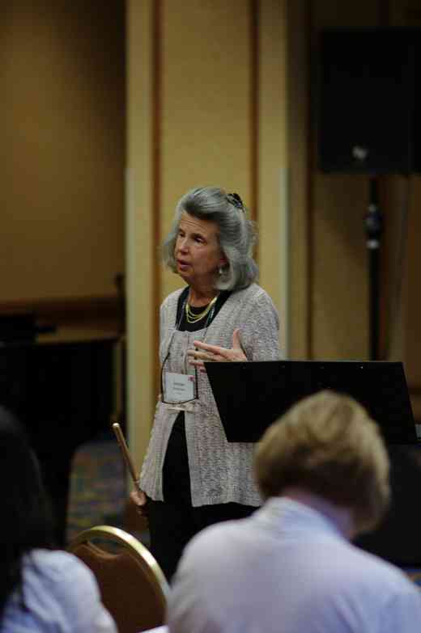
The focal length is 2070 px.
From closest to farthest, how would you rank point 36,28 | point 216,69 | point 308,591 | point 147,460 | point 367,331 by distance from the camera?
point 308,591, point 147,460, point 216,69, point 367,331, point 36,28

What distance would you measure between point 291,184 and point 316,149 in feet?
1.13

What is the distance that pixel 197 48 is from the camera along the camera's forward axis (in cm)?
965

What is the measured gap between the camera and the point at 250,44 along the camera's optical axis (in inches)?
379

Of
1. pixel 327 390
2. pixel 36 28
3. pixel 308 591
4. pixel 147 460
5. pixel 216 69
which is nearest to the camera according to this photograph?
pixel 308 591

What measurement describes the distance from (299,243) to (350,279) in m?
0.39

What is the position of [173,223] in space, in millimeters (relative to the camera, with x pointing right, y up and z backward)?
(-95, 240, -5336)

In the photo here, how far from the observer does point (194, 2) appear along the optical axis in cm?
964

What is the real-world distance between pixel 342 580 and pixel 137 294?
770cm

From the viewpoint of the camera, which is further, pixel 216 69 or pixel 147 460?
pixel 216 69

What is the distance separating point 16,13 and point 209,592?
1352 centimetres

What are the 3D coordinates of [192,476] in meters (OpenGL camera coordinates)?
(-0.04, -0.39, -5.05)

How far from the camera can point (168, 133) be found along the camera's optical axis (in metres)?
9.77

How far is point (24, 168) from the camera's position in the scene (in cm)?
1580

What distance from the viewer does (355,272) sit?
1191 centimetres

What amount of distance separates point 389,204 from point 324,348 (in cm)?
92

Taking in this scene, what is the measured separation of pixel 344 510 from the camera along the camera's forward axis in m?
2.37

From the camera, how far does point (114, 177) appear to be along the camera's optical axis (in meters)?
16.7

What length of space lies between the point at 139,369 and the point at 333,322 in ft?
7.13

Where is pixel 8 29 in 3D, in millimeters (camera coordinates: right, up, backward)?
(-1517, 2158, -15547)

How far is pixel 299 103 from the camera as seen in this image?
453 inches

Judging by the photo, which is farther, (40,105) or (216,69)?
(40,105)
